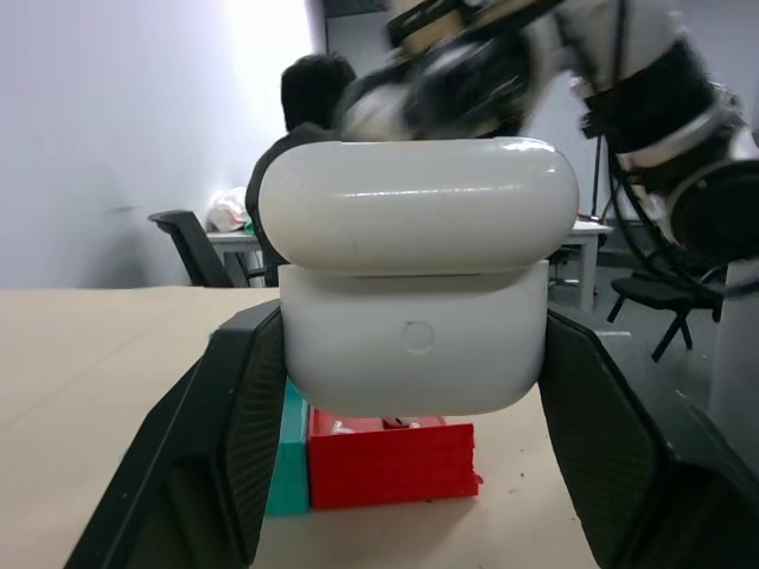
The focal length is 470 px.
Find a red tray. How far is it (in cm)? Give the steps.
Position in the image: (375, 465)
Edge pixels: (308, 459), (472, 459)
Size in pixels = 472 − 308 = 164 px
Real size ≈ 7.4 cm
Depth = focal length × real size ÷ size in pixels = 470 × 7.4 ÷ 164 = 21.2 cm
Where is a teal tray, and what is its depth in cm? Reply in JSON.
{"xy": [288, 491], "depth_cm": 20.3}
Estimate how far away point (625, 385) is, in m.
0.064
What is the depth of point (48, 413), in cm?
31.0
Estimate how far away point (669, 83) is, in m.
0.259
